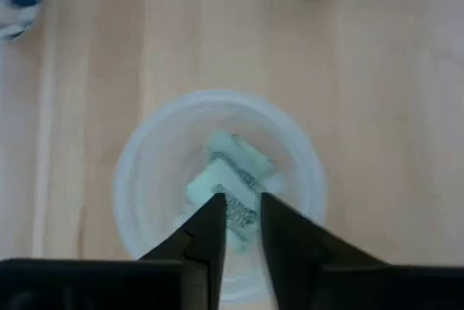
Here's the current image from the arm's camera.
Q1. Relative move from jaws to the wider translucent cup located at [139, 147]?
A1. Left: 50 mm, up: 7 mm and forward: 52 mm

